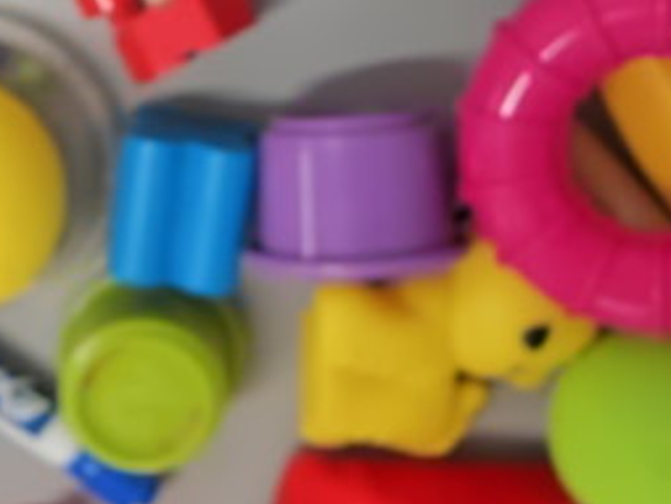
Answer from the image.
If this photo were cropped to just its left half, would most of the green ball seen at [667, 434] survive the crop?
no
If the purple cup seen at [355, 186] is towed to the left on screen, is it being pulled toward the green ball seen at [667, 434]?
no
Looking from the bottom of the picture upward, is the green ball seen at [667, 434] seen earlier than the purple cup seen at [355, 186]?
yes
